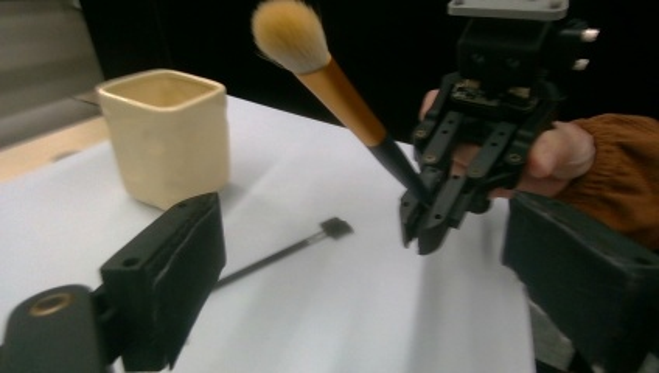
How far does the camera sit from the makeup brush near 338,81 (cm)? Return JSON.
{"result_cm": 7}
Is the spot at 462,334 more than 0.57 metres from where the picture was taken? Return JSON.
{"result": false}
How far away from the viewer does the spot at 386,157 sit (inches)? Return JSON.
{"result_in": 4}
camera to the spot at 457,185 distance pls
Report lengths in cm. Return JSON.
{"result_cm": 17}
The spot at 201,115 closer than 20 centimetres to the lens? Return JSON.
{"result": false}
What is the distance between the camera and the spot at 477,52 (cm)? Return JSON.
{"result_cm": 19}
